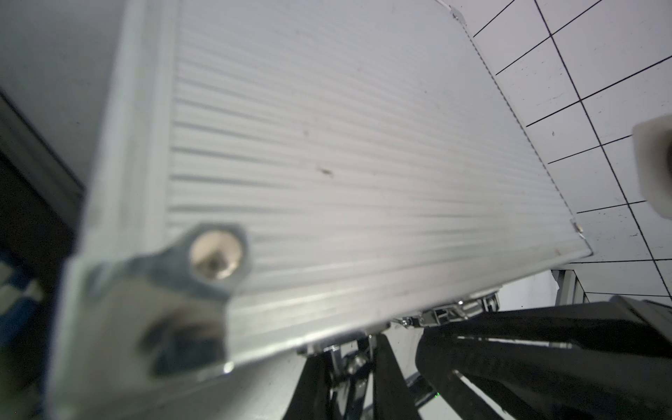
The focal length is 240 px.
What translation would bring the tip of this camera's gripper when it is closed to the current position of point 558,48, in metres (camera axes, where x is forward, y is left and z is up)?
(0.195, -0.262, 0.239)

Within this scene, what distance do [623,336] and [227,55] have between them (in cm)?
17.1

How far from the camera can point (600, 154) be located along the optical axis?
30.7 centimetres

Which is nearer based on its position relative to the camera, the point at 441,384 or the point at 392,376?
the point at 392,376

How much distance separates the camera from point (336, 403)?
0.066m

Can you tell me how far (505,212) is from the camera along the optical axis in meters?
0.098

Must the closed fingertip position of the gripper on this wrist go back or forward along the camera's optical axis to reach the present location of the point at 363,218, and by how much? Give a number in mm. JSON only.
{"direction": "back", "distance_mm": 36}

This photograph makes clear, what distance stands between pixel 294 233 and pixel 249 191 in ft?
0.045

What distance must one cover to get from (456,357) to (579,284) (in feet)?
1.513

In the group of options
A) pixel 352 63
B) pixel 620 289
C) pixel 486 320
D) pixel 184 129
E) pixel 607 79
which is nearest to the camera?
pixel 184 129

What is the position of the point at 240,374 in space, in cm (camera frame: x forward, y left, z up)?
(10.9, 4.9, -7.1)

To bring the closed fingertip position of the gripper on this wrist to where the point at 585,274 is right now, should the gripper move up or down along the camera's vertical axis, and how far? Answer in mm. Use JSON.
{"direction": "down", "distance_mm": 46}

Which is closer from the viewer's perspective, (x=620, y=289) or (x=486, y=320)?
(x=486, y=320)

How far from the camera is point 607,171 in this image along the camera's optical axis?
31.0 centimetres

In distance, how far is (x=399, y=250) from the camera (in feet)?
0.208

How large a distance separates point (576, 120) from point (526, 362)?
0.369 m

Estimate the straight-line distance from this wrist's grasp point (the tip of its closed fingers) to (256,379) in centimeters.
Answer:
5.2

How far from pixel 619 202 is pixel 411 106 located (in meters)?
0.412

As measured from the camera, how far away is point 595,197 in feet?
1.082

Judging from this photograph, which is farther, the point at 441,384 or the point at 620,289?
the point at 620,289

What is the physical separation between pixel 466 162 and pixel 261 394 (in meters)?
0.135

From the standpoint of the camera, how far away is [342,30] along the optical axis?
0.084m

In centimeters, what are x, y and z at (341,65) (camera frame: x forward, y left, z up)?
(7.9, 0.1, 4.5)

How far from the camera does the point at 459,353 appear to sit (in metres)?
0.092

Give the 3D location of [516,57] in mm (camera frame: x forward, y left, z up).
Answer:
(319, -231, 194)

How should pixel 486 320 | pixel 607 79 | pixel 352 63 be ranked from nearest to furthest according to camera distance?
pixel 352 63 → pixel 486 320 → pixel 607 79

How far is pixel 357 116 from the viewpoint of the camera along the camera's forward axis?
7.2 centimetres
